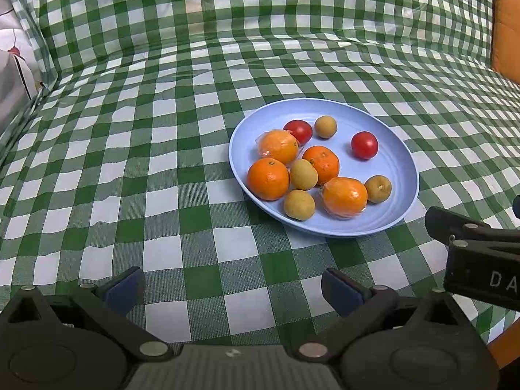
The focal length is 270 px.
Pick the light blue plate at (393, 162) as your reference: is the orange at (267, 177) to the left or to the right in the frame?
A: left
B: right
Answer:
A
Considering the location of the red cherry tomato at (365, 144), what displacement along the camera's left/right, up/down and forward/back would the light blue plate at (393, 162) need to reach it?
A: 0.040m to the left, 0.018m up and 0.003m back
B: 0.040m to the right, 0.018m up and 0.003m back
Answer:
A
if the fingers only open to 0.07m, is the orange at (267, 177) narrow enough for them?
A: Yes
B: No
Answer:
A
